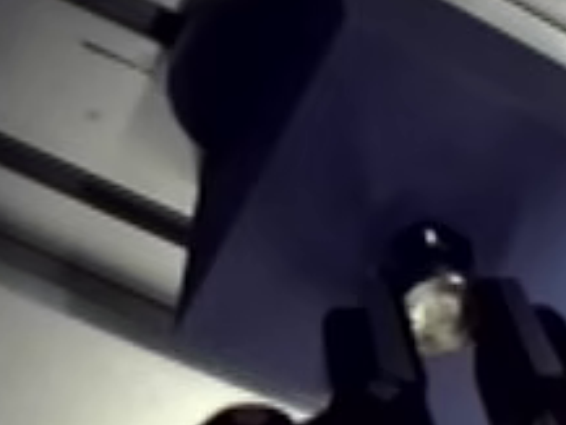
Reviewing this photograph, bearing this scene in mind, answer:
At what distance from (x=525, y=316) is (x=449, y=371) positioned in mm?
42

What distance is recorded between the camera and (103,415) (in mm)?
284

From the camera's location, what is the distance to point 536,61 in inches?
8.86

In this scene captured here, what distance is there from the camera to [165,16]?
0.816 ft

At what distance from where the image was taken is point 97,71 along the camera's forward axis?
0.819 ft

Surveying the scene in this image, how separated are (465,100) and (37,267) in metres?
0.142

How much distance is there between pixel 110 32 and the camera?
24.5 centimetres

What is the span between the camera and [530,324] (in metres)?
0.159

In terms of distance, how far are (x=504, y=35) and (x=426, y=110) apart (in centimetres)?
7.2

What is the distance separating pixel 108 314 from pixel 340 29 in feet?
0.427

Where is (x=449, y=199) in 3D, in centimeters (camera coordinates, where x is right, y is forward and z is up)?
(3.1, 18.5, 0.2)

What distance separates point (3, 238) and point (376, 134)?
0.133m

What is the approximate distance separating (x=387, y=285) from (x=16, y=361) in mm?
142

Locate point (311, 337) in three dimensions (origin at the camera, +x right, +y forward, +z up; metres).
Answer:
(0.006, 0.199, -0.025)

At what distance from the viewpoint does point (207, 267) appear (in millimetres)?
193

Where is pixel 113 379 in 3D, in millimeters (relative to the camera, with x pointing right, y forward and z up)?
(-48, 278, -47)

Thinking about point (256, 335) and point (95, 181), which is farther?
point (95, 181)

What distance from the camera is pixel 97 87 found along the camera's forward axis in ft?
0.826

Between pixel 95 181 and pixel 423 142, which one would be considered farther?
pixel 95 181

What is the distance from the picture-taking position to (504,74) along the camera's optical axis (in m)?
0.194
